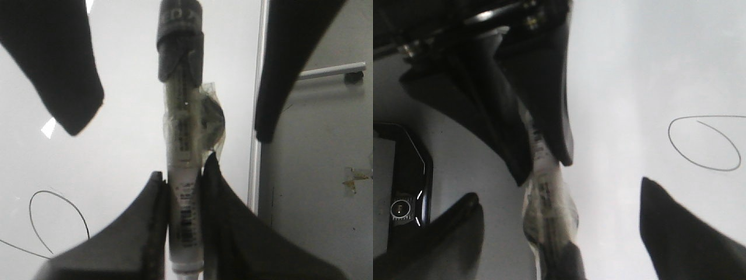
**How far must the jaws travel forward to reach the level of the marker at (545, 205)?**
0.014 meters or so.

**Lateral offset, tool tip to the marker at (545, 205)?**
0.009 meters left, roughly.

